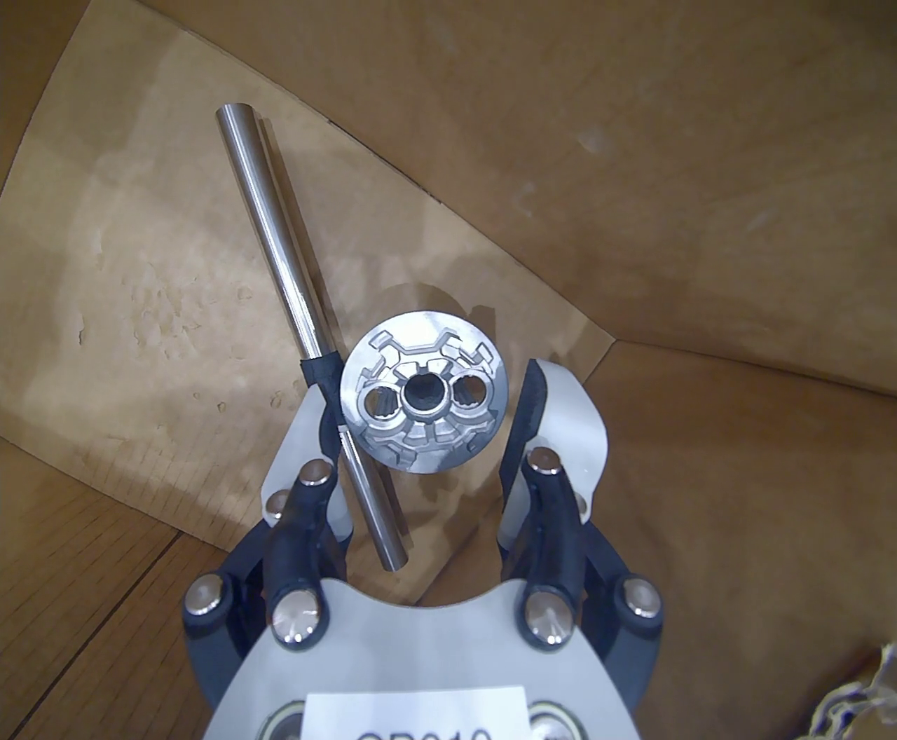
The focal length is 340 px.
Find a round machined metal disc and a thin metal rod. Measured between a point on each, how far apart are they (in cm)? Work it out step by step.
Round machined metal disc: pixel (415, 399), depth: about 12.1 cm
Thin metal rod: pixel (238, 122), depth: about 12.4 cm
Offset in the image plane: about 12.9 cm
Depth offset = 12.4 - 12.1 = 0.3 cm
Distance = sqrt(offset in the image plane^2 + depth offset^2) = sqrt(12.9^2 + 0.3^2) = 12.9 cm
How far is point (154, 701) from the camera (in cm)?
12.3
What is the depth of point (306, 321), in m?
0.15
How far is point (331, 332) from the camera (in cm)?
15.6
